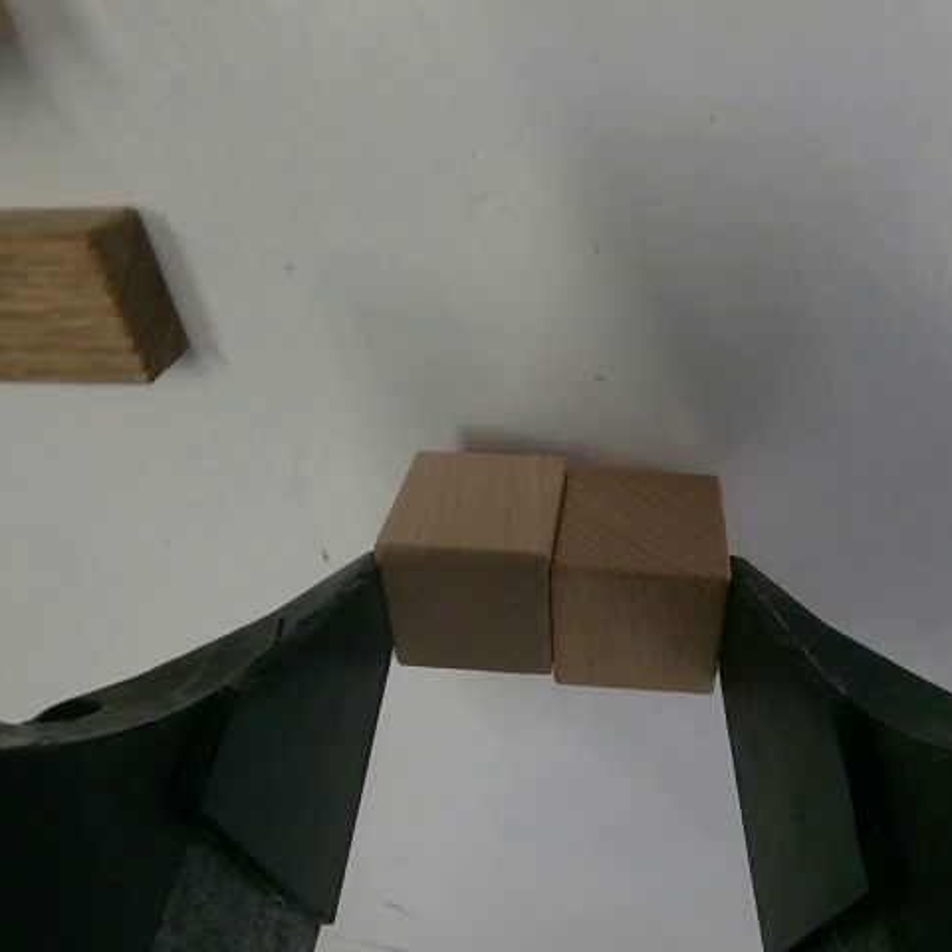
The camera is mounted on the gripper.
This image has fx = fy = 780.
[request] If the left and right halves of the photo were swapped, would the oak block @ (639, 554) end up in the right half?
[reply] No
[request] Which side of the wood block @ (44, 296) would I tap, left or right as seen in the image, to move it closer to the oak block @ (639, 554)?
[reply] Left
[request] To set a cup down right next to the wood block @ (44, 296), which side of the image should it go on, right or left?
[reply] Left
